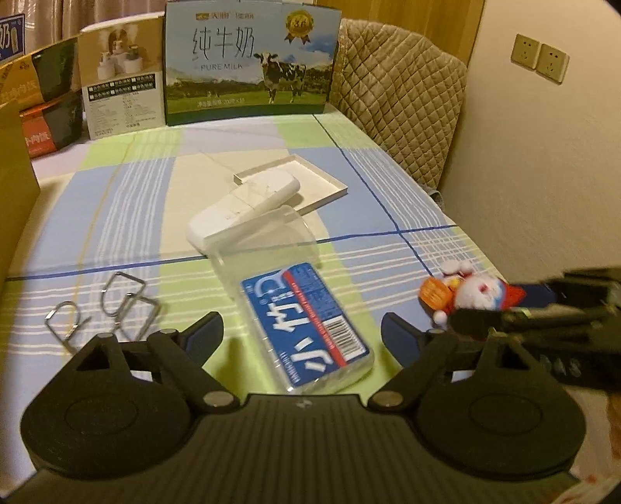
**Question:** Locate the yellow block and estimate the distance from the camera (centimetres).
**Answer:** not in this picture

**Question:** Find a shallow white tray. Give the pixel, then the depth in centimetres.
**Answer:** (311, 182), 31.3 centimeters

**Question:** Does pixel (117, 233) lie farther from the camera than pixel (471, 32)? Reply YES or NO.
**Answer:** NO

